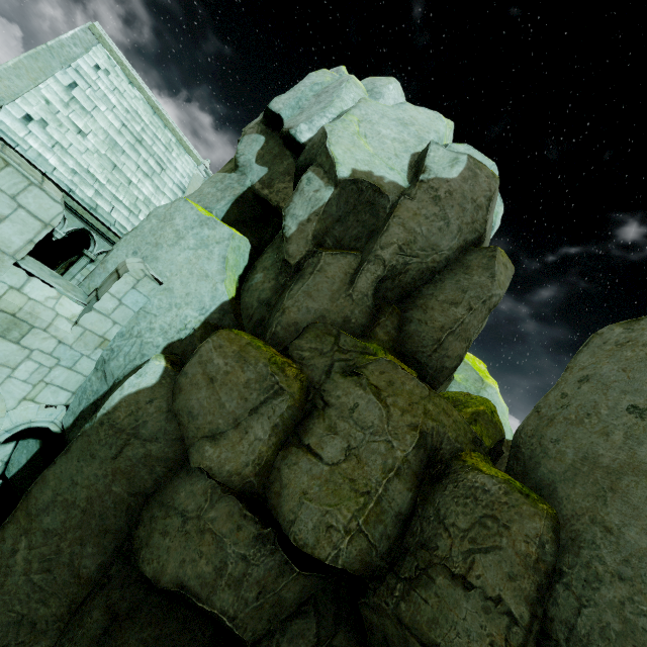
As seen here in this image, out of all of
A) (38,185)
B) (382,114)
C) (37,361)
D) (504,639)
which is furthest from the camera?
(382,114)

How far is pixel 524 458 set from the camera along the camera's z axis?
412 centimetres

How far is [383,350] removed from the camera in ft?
19.4

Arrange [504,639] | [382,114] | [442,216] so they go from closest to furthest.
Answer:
[504,639]
[442,216]
[382,114]

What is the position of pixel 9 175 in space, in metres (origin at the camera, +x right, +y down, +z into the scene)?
(-4.02, -1.90, 4.14)

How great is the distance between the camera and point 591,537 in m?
2.96

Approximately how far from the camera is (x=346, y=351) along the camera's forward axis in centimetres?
561

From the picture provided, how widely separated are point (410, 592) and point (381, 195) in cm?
657

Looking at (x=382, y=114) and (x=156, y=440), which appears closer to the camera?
(x=156, y=440)

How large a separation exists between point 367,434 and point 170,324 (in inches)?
152

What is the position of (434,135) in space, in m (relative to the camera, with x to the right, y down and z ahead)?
(2.80, -4.74, 8.17)

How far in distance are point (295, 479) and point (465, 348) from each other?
408cm

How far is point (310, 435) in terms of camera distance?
15.5 feet

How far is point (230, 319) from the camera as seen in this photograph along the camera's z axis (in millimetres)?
6191

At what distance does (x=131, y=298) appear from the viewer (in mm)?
5586

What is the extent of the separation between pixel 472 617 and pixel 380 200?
6630 millimetres

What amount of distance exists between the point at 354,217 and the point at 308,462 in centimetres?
501

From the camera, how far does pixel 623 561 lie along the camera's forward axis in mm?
2668

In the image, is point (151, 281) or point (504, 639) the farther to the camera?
point (151, 281)

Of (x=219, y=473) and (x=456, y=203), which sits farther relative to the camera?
(x=456, y=203)

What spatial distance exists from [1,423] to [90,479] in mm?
1632

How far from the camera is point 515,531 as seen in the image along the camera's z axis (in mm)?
3324

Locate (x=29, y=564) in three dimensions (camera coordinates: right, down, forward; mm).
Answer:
(-4096, 3363, 4512)
